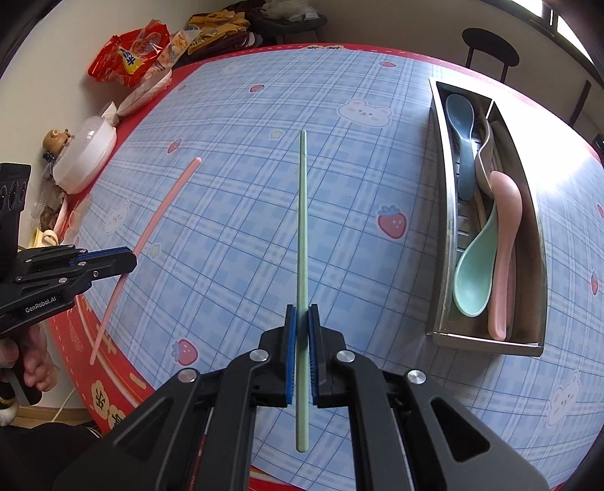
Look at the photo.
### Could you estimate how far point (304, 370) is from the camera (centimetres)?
about 10 centimetres

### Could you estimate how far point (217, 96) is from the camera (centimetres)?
about 33 centimetres

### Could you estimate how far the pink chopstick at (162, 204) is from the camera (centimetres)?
about 17 centimetres

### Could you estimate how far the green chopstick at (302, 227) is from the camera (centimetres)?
about 14 centimetres

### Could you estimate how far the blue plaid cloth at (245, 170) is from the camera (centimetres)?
about 23 centimetres

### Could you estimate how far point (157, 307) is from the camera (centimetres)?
about 20 centimetres

